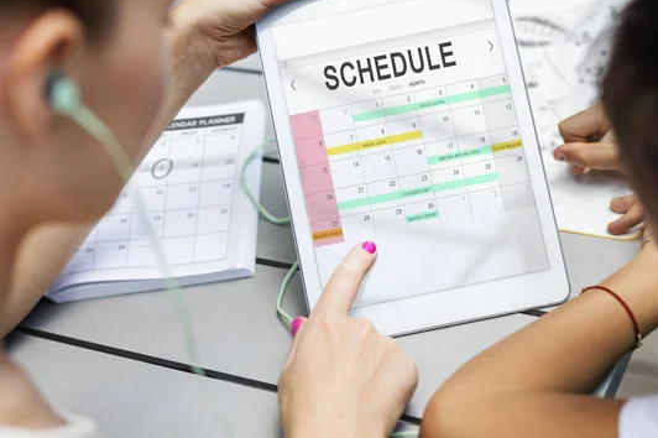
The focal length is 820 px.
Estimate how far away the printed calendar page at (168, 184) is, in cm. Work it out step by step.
Endpoints: (61, 274), (253, 274)
Real span ≈ 21.3 cm
Apparent span = 253 - 61 = 192 px
Distance = focal length × real span / apparent span = 820 × 21.3 / 192 = 91.0 cm
